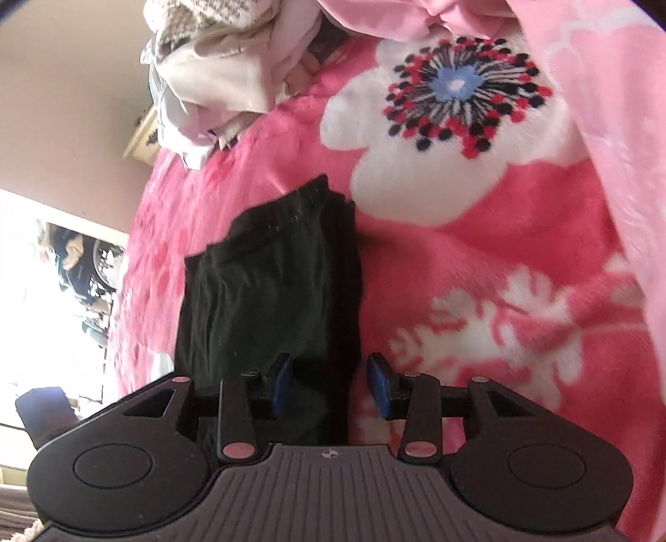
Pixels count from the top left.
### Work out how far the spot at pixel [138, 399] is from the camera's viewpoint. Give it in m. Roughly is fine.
Depth: 0.07 metres.

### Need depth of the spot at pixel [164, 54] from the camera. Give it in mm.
The depth is 258 millimetres.

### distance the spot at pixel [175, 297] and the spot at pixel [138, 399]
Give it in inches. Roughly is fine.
Roughly 14 inches.

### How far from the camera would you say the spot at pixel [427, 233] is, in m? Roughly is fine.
Close to 0.15 metres.

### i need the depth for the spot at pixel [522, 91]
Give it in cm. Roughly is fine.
It's roughly 14 centimetres from the lens.

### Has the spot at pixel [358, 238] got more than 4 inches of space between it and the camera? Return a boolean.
true

